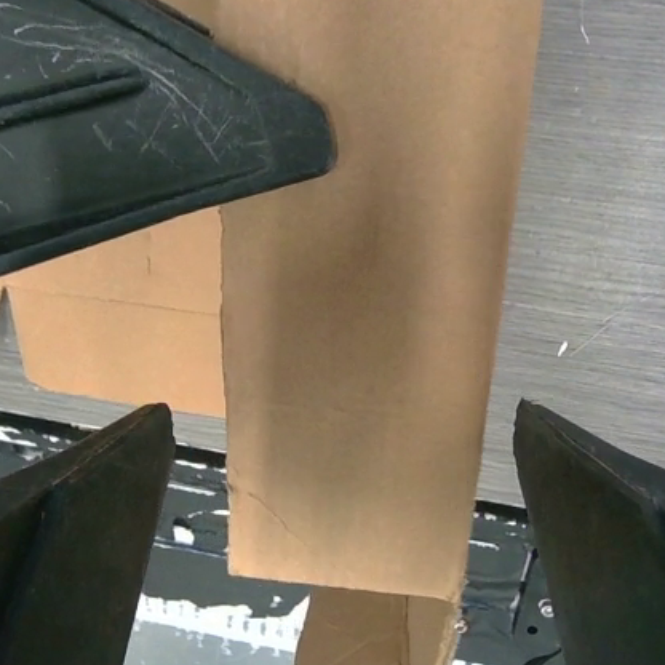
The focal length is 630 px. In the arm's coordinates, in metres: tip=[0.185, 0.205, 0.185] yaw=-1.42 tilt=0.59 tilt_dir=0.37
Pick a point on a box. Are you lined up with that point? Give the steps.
Box: at (363, 270)
Spot straight below the gripper: (337, 413)
Error right in the picture ≈ 0.008 m
Error up in the picture ≈ 0.036 m
Picture right, in the arm's axes = (cos(yaw), sin(yaw)) = (cos(-1.42), sin(-1.42)) = (0.150, -0.989)
Picture up, in the arm's axes = (-sin(yaw), cos(yaw)) = (0.989, 0.150)
Move = error right · picture right + error up · picture up = 0.008 · (0.150, -0.989) + 0.036 · (0.989, 0.150) = (0.037, -0.003) m
New position = tip + move = (0.185, 0.205) + (0.037, -0.003) = (0.222, 0.202) m
Distance to move = √(0.037² + (-0.003)²) = 0.037 m
Lined up (within 0.02 m)? 0.037 ≥ 0.02, so no
